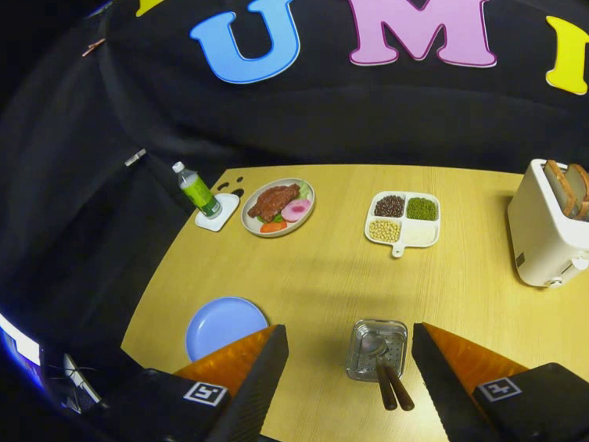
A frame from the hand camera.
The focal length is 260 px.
closest to lens, the white cap located at [178, 167] or the white square coaster located at [217, 213]	The white cap.
camera-nearest of the surface at [519, 362] and the small handle located at [398, 250]	The surface at [519, 362].
d(the white toaster located at [554, 226], the small handle located at [398, 250])	29.5 cm.
the round pale blue plate located at [224, 325] distance from viewpoint	49.6 cm.
lens-to-surface at [506, 264] distance	34.9 cm.
viewer distance to the white toaster located at [554, 226]	20.5 cm.
